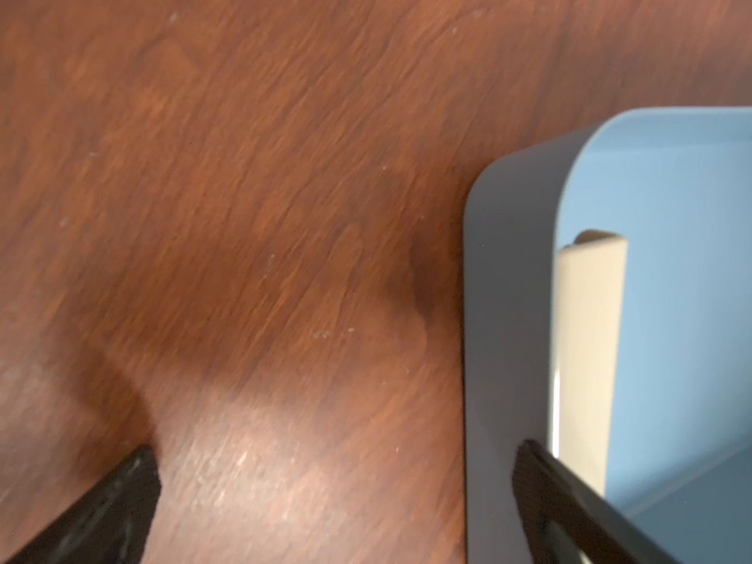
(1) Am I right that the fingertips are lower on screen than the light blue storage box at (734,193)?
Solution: yes
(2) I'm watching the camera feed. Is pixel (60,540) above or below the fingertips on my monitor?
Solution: below
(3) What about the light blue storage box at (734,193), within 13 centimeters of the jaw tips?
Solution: no
